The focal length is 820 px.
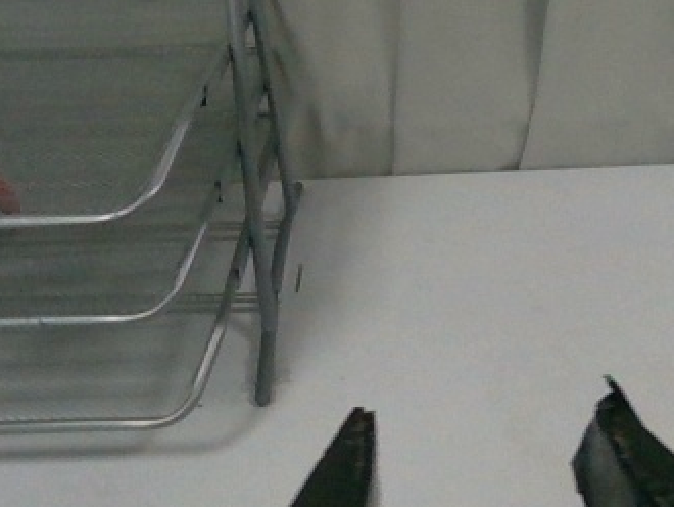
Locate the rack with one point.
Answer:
(33, 176)

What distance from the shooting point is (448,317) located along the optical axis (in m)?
0.57

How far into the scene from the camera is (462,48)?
0.68m

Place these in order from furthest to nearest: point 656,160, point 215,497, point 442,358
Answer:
point 656,160
point 442,358
point 215,497

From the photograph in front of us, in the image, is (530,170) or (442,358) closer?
(442,358)

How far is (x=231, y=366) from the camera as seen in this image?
535 millimetres

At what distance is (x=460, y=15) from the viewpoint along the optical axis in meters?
0.66

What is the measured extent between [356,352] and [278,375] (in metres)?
0.05

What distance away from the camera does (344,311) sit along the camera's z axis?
0.58 m

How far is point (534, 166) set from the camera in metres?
0.74

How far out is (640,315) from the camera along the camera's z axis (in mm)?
558

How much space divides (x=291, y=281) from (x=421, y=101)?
0.678 feet

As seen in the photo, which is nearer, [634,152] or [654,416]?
[654,416]

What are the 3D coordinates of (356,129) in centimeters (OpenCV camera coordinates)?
(1.8, -11.0, 72.5)

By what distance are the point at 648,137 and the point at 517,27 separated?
16.8 centimetres

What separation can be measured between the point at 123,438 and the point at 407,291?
8.76 inches

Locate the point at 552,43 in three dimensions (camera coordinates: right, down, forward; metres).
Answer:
(0.181, -0.176, 0.669)

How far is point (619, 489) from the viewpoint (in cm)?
8.6
